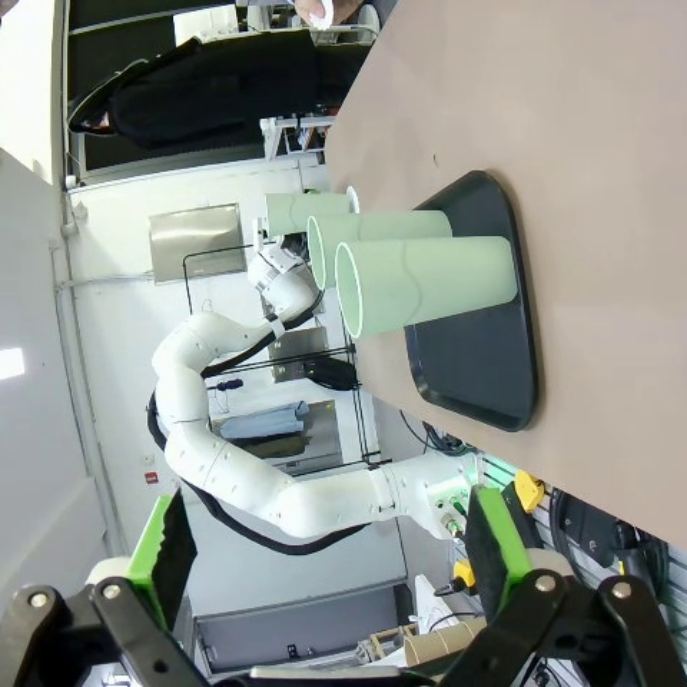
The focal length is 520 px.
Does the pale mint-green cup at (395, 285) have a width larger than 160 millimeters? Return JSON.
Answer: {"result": false}
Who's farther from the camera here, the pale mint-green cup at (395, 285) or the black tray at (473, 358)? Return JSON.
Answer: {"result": "black tray"}
